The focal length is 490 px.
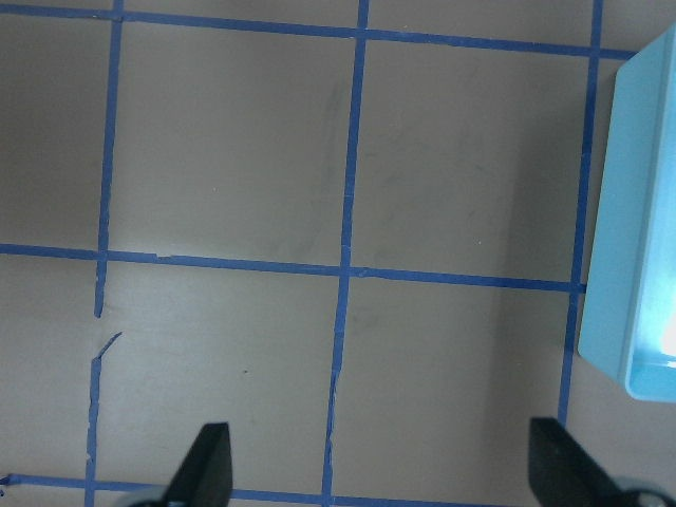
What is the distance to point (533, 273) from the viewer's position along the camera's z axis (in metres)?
0.505

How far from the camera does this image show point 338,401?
509 millimetres

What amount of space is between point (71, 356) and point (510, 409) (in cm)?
45.7

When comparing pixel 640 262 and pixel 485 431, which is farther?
pixel 485 431

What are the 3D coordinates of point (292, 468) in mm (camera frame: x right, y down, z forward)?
(-50, 224, 511)

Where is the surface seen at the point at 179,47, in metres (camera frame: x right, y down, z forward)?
(-0.161, -0.207, 0.490)

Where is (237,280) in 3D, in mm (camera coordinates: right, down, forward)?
(-105, 27, 502)

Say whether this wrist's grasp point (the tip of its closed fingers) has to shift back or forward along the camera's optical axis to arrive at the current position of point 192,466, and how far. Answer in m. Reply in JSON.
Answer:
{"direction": "back", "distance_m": 0.041}

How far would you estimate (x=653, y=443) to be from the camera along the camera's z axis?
514mm

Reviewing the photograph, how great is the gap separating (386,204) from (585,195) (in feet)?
0.670

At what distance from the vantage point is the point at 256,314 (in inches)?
19.83

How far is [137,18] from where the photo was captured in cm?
48.8

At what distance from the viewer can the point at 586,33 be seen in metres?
0.494

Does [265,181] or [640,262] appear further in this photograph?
[265,181]

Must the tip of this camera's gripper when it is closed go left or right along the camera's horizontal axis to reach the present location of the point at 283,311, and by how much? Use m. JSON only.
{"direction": "left", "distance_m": 0.070}

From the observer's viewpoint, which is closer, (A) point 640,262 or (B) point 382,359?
(A) point 640,262

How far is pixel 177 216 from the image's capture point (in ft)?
1.635

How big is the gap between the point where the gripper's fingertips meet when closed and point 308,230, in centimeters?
35.2

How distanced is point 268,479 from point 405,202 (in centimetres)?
32.0

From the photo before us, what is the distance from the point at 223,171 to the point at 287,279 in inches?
5.00

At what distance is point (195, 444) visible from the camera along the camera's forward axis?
13.1 centimetres

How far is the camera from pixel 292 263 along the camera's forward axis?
50.2 cm

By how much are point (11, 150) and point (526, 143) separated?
1.712 ft

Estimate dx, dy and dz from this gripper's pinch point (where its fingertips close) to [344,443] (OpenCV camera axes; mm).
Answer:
(-7, 139, 351)

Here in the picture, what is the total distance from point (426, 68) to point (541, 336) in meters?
0.298
